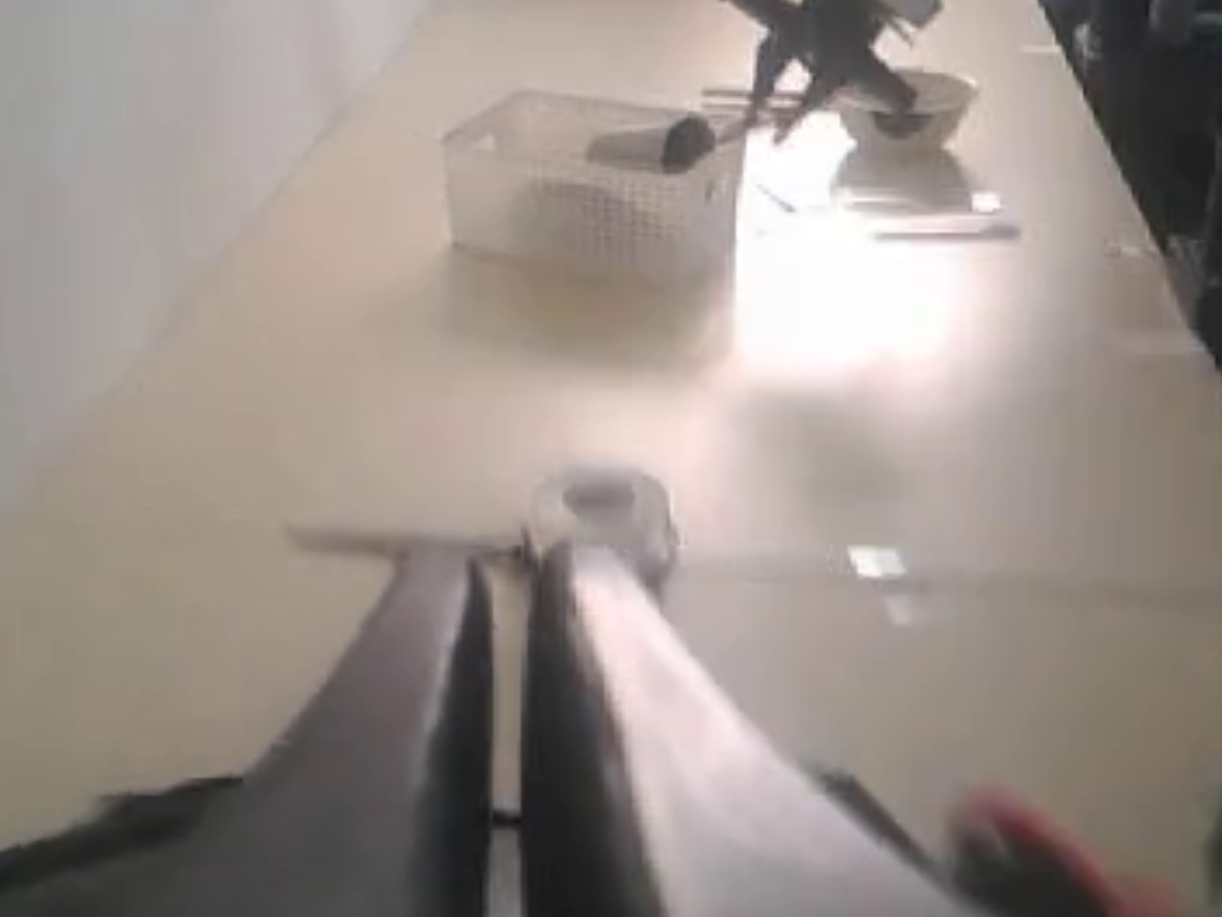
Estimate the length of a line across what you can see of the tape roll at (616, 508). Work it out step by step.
Actual size ≈ 7.2 cm
Edge pixels: (537, 496), (679, 541)
Size in the image = sqrt((679 - 537)^2 + (541 - 496)^2) = 149 px
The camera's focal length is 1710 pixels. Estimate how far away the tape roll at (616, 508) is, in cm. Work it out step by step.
Distance = focal length * actual size / size in the image = 1710 * 7.2 / 149 = 82.6 cm
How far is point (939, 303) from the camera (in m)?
1.047
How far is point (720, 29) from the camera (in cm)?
159.8
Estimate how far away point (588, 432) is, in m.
0.916
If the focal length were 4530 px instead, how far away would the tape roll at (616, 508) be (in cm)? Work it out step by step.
Distance = focal length * actual size / size in the image = 4530 * 7.2 / 149 = 218.9 cm
